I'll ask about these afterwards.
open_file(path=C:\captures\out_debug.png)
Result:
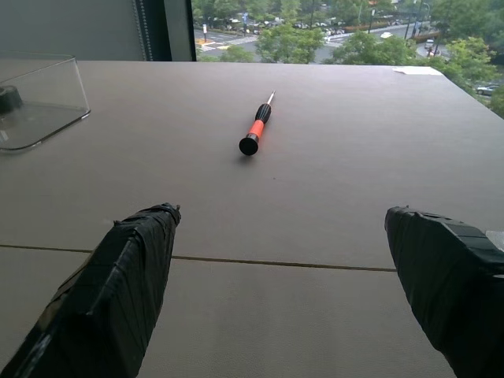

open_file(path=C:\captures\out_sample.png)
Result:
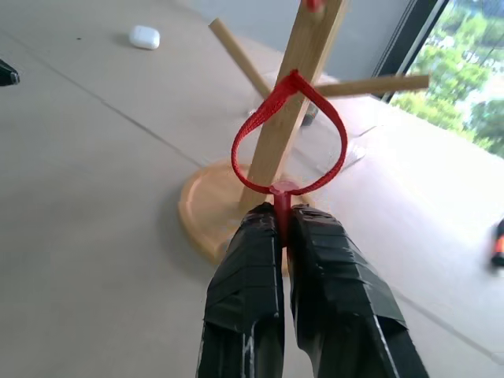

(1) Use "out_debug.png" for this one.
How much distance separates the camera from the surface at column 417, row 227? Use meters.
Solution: 0.083 m.
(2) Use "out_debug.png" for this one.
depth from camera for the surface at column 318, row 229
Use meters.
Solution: 0.202 m.
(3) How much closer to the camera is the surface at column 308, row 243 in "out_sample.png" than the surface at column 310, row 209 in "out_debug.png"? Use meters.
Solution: 0.147 m.
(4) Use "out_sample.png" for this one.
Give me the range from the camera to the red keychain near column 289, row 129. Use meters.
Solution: 0.216 m.
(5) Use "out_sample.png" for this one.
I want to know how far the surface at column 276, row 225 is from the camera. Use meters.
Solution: 0.084 m.
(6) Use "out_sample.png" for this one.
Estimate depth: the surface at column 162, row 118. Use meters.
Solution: 0.357 m.
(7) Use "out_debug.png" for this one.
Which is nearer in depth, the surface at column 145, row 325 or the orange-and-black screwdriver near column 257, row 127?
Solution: The surface at column 145, row 325.
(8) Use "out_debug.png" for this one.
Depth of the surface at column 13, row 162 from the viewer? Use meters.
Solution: 0.282 m.
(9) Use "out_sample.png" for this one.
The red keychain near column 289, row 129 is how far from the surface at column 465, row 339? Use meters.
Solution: 0.219 m.
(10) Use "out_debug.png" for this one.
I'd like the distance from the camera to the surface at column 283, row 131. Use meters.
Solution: 0.317 m.
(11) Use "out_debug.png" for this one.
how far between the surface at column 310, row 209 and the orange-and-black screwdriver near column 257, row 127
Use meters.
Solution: 0.111 m.
